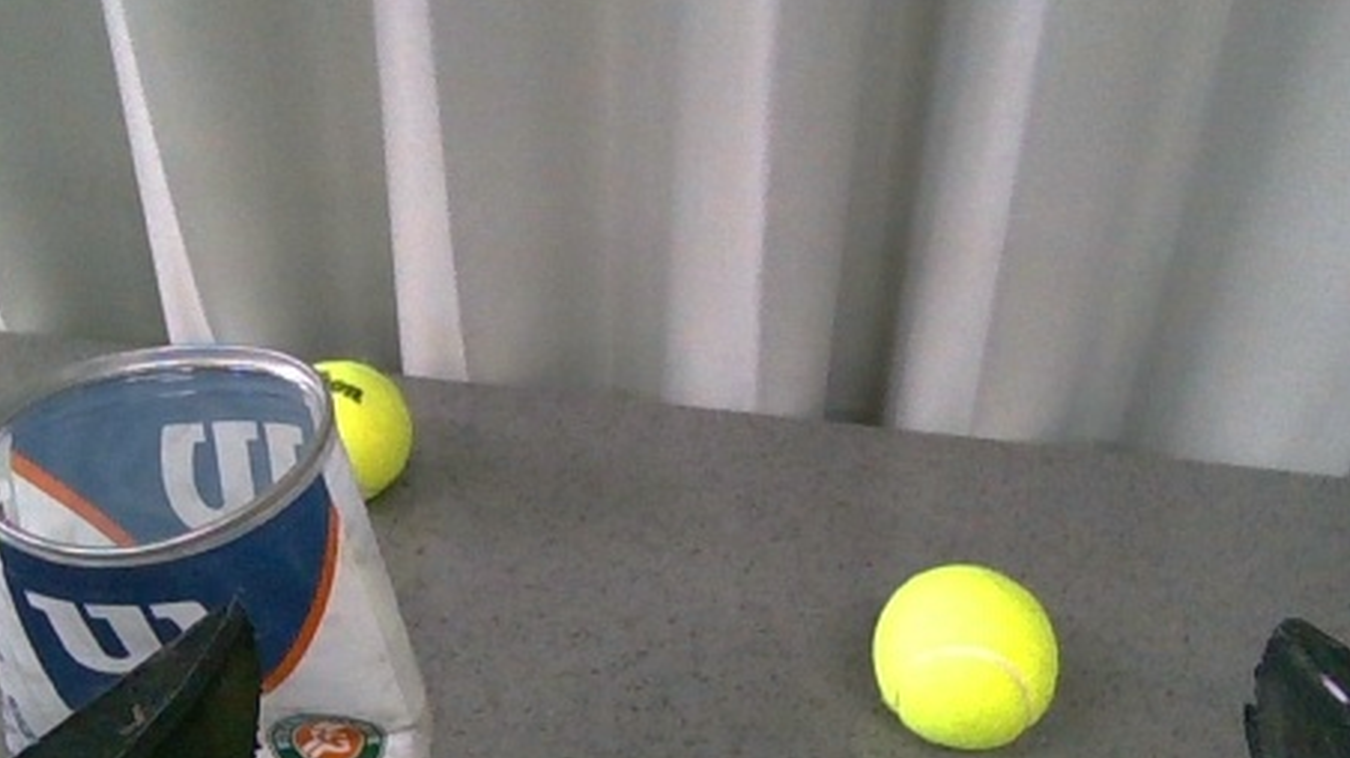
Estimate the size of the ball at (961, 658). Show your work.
True size ≈ 6.9 cm
Endpoints: (870, 658), (1061, 658)
Apparent size = 1061 − 870 = 191 px
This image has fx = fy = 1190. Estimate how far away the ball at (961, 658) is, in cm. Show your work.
Depth = focal length × true size ÷ apparent size = 1190 × 6.9 ÷ 191 = 43.0 cm
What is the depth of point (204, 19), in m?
0.589
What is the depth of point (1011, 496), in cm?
60.2
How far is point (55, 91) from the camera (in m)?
0.645
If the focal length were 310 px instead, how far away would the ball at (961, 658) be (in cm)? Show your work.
Depth = focal length × true size ÷ apparent size = 310 × 6.9 ÷ 191 = 11.2 cm
